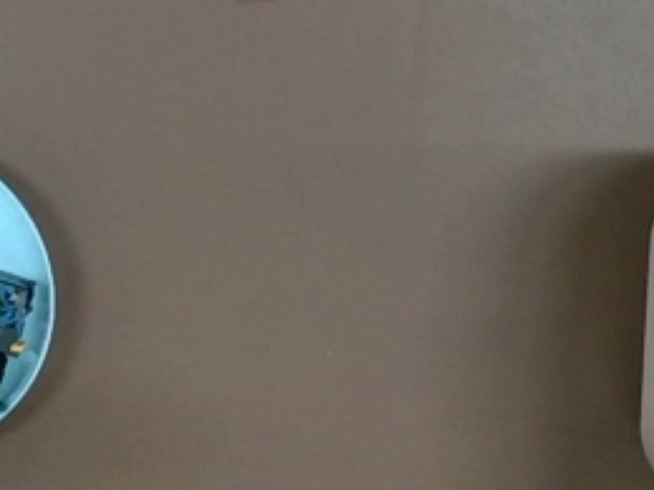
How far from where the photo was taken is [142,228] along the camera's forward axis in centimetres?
56.1

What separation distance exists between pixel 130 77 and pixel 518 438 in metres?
0.311

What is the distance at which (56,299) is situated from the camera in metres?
0.560

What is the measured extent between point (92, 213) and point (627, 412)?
33.6 cm

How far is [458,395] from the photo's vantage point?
58.5cm

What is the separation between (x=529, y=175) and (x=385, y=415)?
0.163 metres

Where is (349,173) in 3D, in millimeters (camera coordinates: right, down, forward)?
(12, -41, 565)

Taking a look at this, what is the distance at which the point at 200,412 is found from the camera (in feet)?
1.888

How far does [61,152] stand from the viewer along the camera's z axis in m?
0.552

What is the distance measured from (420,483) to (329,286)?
0.131 meters

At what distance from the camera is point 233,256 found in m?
0.566

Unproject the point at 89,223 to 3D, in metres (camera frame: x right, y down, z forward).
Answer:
(-0.138, -0.012, 0.558)

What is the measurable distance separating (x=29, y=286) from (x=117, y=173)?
0.268ft

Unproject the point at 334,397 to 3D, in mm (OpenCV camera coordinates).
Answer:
(3, 90, 580)

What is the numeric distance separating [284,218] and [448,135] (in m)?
0.105

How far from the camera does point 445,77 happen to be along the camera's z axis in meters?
0.563

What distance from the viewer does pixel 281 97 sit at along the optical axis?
55.8 cm

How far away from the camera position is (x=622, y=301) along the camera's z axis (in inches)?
23.02
